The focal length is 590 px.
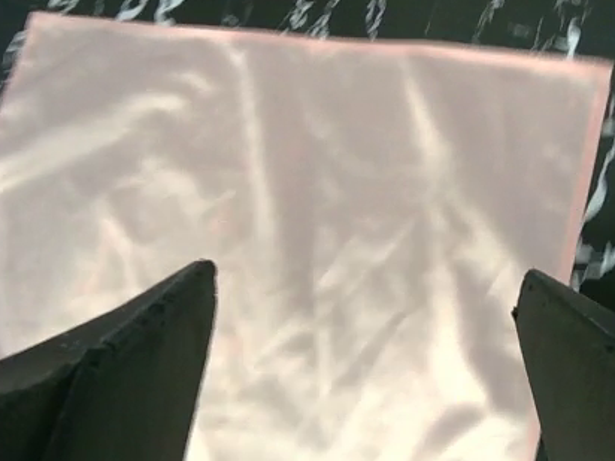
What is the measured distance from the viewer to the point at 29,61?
525 mm

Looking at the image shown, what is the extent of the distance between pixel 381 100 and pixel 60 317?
28.4cm

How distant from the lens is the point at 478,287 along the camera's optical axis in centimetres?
32.8

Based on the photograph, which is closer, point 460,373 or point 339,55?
point 460,373

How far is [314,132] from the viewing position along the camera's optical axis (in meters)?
0.39

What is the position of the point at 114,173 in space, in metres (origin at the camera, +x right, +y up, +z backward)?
(-0.146, 0.044, -0.459)

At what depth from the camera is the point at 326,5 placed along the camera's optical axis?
0.41 meters

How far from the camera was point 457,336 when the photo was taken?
32.8cm

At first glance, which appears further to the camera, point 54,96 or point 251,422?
point 54,96

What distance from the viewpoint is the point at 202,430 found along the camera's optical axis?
386 millimetres

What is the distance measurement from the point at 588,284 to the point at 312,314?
16.3cm

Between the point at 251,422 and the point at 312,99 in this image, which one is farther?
the point at 312,99

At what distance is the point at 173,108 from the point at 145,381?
366 mm

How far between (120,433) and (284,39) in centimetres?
36.2

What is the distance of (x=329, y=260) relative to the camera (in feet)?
1.21

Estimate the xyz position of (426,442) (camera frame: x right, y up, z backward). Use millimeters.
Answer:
(66, -118, -325)

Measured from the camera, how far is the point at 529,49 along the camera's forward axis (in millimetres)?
343

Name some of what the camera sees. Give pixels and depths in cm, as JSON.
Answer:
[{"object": "napkin", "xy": [332, 169], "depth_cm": 38.1}]
